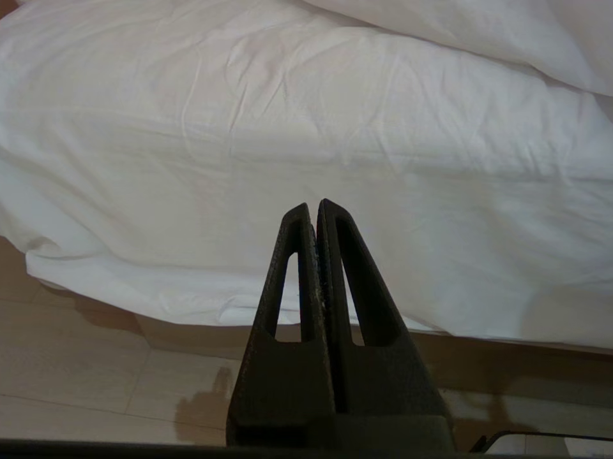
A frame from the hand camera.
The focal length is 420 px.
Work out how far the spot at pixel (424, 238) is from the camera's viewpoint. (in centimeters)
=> 42.5
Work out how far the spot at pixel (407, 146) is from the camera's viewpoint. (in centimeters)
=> 37.7
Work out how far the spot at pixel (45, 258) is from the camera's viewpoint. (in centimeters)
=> 53.0
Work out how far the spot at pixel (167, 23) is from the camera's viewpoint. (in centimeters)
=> 47.6
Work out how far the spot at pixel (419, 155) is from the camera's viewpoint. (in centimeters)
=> 37.8
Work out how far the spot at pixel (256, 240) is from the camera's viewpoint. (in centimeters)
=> 46.7
